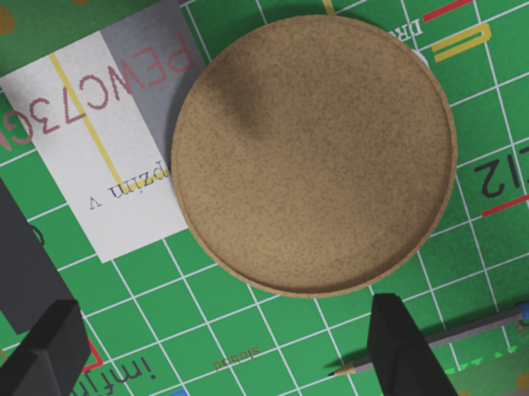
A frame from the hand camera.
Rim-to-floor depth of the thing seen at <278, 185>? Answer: 7 mm
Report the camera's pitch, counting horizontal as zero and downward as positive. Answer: 76 degrees
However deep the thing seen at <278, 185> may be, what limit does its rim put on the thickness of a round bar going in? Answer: 127 mm
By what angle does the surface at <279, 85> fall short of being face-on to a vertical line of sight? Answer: 0 degrees
